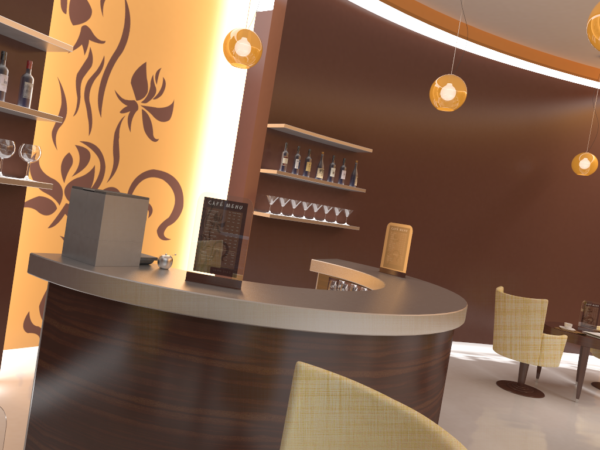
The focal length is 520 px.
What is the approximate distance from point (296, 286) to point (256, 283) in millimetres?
3067

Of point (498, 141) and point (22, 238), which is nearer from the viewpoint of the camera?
point (22, 238)

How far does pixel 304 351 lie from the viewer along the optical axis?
7.35 ft

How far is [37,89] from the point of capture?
3.34m

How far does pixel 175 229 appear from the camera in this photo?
17.6 feet

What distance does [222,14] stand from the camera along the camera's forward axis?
17.8ft

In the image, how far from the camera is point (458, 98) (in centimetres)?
414

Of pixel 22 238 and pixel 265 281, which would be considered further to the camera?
pixel 265 281

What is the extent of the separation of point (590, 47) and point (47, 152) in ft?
20.2

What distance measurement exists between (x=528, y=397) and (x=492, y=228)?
240 centimetres

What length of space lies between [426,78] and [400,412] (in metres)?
5.50

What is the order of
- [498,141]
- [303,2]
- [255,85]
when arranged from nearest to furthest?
[303,2] → [255,85] → [498,141]

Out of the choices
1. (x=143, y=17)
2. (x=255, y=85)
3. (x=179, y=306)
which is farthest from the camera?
(x=255, y=85)

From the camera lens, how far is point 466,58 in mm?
6548

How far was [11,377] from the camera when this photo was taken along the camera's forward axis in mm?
3686

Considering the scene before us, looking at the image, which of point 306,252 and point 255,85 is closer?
point 306,252

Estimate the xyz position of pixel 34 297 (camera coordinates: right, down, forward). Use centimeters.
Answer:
(-221, 61, 432)

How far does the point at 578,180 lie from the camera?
7.20m

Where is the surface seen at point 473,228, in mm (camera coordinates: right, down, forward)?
(2280, 50, 6820)

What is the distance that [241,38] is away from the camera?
3.79m

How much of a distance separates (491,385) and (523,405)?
536 mm

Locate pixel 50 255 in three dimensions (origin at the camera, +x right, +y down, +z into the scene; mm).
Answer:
(-1172, 144, 2438)

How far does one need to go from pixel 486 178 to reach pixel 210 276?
5348 millimetres
